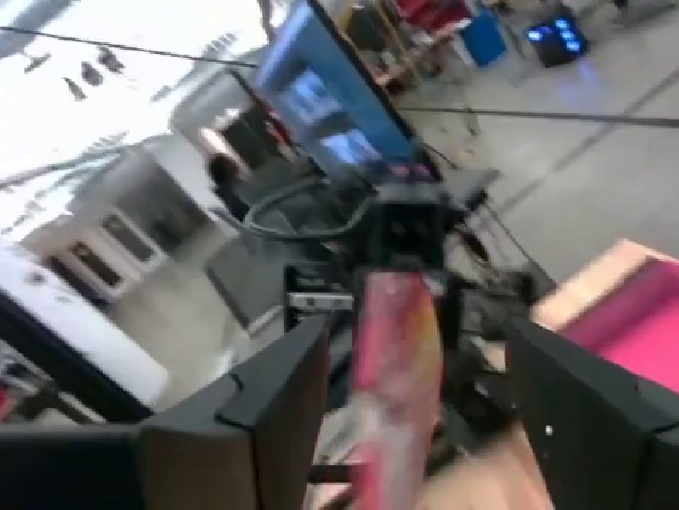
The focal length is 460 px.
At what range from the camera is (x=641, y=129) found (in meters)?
2.812

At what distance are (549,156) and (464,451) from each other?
320.7 centimetres

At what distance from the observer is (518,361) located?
9.5 cm

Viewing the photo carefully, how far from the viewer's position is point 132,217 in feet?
15.634

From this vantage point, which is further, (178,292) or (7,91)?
(178,292)

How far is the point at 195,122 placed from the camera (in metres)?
4.679

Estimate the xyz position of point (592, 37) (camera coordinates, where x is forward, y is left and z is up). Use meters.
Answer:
(4.727, -2.725, 2.343)

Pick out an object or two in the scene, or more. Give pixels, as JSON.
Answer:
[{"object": "bag", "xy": [396, 360]}]

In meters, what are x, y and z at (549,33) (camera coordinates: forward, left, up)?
(4.797, -2.282, 2.402)

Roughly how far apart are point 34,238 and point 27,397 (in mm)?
2104

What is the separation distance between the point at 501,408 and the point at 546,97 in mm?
4495

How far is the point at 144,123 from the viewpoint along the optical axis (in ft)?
15.047

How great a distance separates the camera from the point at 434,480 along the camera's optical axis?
0.708 metres

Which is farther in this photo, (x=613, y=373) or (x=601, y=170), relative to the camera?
(x=601, y=170)

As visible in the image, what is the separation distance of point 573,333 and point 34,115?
4.853 metres

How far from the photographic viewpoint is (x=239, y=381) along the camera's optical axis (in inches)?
2.88

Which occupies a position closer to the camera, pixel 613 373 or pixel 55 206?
pixel 613 373

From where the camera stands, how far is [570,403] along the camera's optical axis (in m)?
0.073
